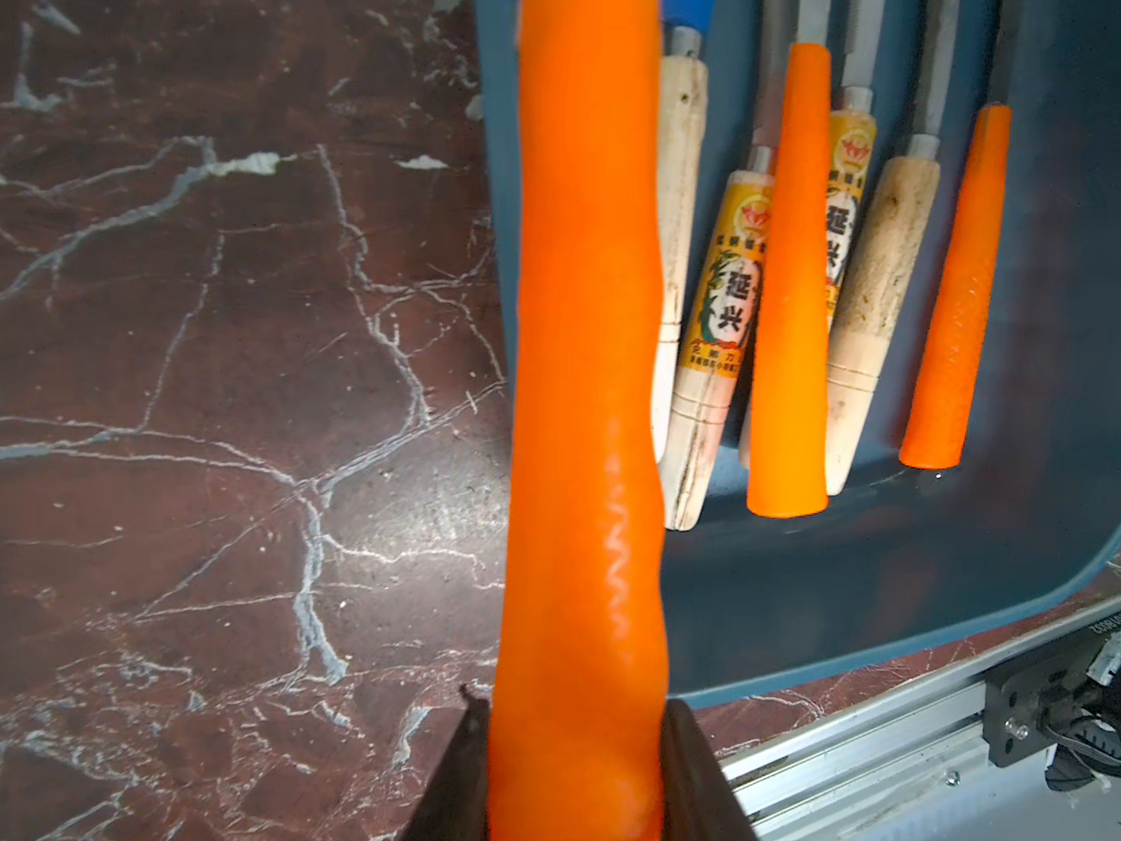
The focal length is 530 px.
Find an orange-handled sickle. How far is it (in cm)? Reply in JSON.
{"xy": [790, 397], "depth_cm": 17.9}
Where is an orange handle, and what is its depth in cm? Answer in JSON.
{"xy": [958, 325], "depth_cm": 23.2}
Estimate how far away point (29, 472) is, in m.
0.173
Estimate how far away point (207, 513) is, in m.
0.190
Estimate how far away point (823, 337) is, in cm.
18.1
